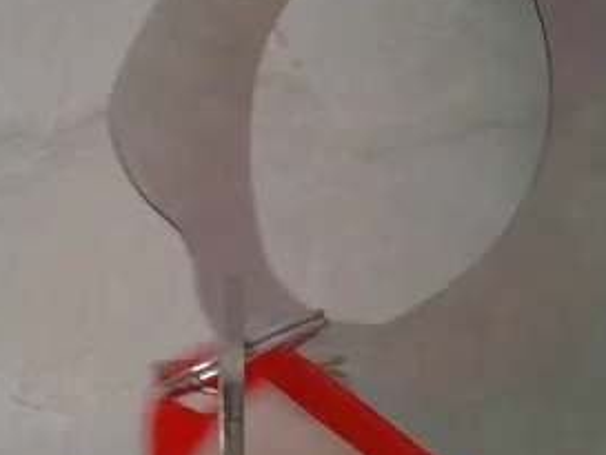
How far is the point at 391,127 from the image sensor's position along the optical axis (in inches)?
8.56

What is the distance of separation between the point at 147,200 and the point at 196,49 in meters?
0.044

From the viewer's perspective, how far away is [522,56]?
217 mm

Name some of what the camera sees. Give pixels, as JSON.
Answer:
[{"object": "tiny split ring", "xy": [287, 334]}, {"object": "small silver key", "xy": [234, 431]}]

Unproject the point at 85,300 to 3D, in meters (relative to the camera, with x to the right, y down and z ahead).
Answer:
(-0.055, 0.019, 0.217)

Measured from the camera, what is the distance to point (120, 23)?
0.246m

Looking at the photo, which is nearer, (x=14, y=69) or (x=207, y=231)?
(x=207, y=231)

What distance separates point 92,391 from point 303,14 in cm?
11.1

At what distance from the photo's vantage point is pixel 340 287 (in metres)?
0.205

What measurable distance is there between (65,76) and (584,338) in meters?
0.153

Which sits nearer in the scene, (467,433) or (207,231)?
(467,433)

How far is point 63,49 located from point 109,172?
4.3 centimetres

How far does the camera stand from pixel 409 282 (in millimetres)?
202

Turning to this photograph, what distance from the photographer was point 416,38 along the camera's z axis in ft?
0.738

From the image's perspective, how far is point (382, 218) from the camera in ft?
0.687

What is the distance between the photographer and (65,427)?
0.206 m

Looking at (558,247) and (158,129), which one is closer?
(558,247)

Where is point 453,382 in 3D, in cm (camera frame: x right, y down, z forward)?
(3.2, 3.4, 18.8)
